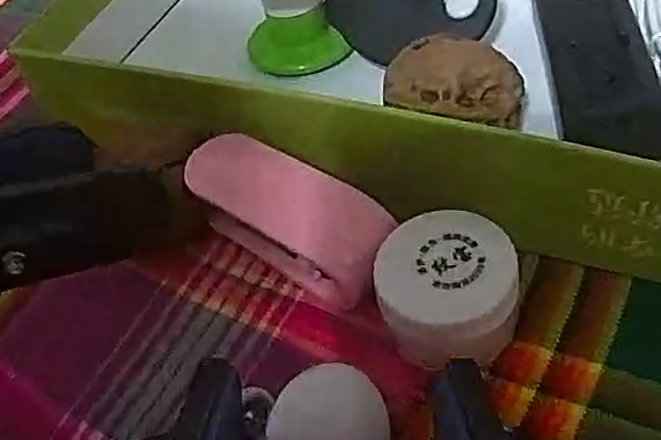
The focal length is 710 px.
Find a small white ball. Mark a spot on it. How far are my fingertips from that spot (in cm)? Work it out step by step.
Where the fingertips would meet: pixel (335, 399), depth ≈ 12.9 cm
Small white ball: pixel (331, 426), depth ≈ 11.4 cm
Ahead = object depth - fingertip depth = 11.4 - 12.9 = -1.5 cm
Right of the fingertips ≈ -0.1 cm
Down from the fingertips ≈ 0.1 cm
Total distance = √(ahead² + right² + down²) = √((-1.5)² + (-0.1)² + 0.1²) = 1.5 cm
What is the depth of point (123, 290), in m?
0.165
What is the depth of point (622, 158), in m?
0.115
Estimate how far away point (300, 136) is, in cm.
15.1
